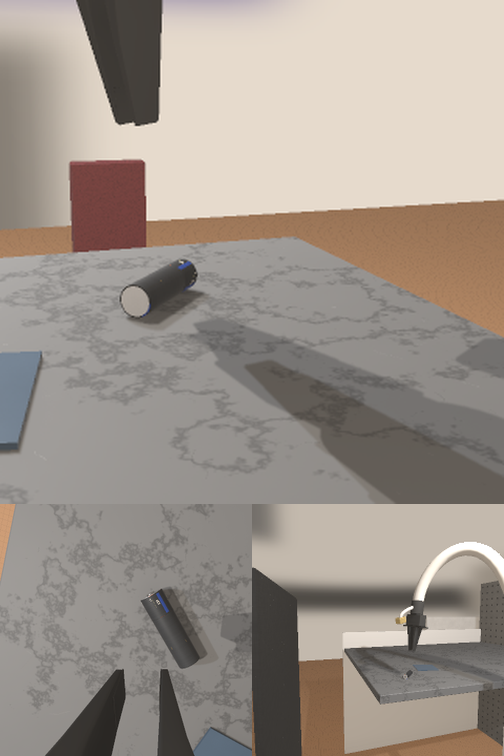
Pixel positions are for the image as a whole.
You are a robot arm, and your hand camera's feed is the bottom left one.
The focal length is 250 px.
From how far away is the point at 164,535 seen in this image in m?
0.212

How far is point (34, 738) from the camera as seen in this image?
0.888 feet

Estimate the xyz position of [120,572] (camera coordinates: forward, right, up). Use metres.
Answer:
(0.224, -0.004, 0.050)

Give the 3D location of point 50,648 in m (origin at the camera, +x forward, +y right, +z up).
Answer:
(0.247, -0.069, -0.016)

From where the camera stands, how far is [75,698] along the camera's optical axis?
0.839ft

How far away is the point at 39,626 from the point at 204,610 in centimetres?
15.1

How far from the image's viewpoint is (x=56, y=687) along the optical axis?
0.255m

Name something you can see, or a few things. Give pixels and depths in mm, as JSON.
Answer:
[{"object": "battery", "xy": [170, 628], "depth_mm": 208}]

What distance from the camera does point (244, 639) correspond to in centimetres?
22.2

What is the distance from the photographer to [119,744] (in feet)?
0.857

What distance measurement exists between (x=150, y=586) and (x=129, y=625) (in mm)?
41

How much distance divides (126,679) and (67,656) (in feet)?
0.193

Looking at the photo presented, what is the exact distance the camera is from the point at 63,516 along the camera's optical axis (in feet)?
0.722

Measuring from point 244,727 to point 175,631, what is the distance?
0.129 metres

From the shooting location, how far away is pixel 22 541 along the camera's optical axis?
0.229 metres
